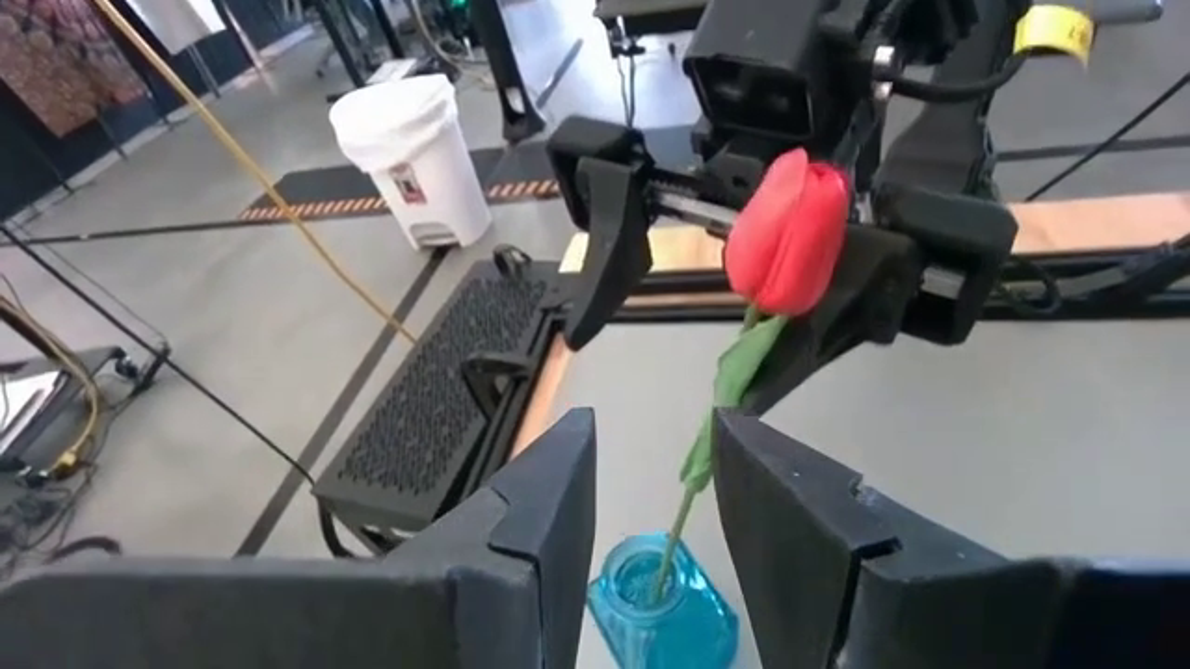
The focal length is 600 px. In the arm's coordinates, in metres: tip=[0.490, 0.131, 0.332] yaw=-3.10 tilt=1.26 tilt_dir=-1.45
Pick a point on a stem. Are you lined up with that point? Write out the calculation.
Stem: at (659, 591)
Where the gripper would land if it went straight down: below the picture
Offset right in the picture ≈ -0.031 m
Offset up in the picture ≈ 0.084 m
Picture right, in the arm's axes = (cos(yaw), sin(yaw)) = (cos(-3.10), sin(-3.10)) = (-0.999, -0.042)
Picture up, in the arm's axes = (-sin(yaw), cos(yaw)) = (0.042, -0.999)
Move = offset right · picture right + offset up · picture up = -0.031 · (-0.999, -0.042) + 0.084 · (0.042, -0.999) = (0.034, -0.083) m
Target = tip + move = (0.490, 0.131) + (0.034, -0.083) = (0.524, 0.048) m
Distance to move = √(0.034² + (-0.083)²) = 0.090 m
Lined up (within 0.02 m)? 0.090 ≥ 0.02, so no
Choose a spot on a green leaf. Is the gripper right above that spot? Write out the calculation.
Green leaf: at (740, 359)
Where the gripper would land if it went straight down: below the picture
Offset right in the picture ≈ 0.023 m
Offset up in the picture ≈ 0.074 m
Picture right, in the arm's axes = (cos(yaw), sin(yaw)) = (cos(-3.10), sin(-3.10)) = (-0.999, -0.042)
Picture up, in the arm's axes = (-sin(yaw), cos(yaw)) = (0.042, -0.999)
Move = offset right · picture right + offset up · picture up = 0.023 · (-0.999, -0.042) + 0.074 · (0.042, -0.999) = (-0.020, -0.075) m
Target = tip + move = (0.490, 0.131) + (-0.020, -0.075) = (0.470, 0.056) m
Distance to move = √((-0.020)² + (-0.075)²) = 0.078 m
Lined up (within 0.02 m)? 0.078 ≥ 0.02, so no
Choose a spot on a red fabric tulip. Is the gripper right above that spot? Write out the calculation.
Red fabric tulip: at (791, 223)
Where the gripper would land if it went straight down: below the picture
Offset right in the picture ≈ 0.041 m
Offset up in the picture ≈ 0.072 m
Picture right, in the arm's axes = (cos(yaw), sin(yaw)) = (cos(-3.10), sin(-3.10)) = (-0.999, -0.042)
Picture up, in the arm's axes = (-sin(yaw), cos(yaw)) = (0.042, -0.999)
Move = offset right · picture right + offset up · picture up = 0.041 · (-0.999, -0.042) + 0.072 · (0.042, -0.999) = (-0.038, -0.074) m
Target = tip + move = (0.490, 0.131) + (-0.038, -0.074) = (0.452, 0.057) m
Distance to move = √((-0.038)² + (-0.074)²) = 0.083 m
Lined up (within 0.02 m)? 0.083 ≥ 0.02, so no
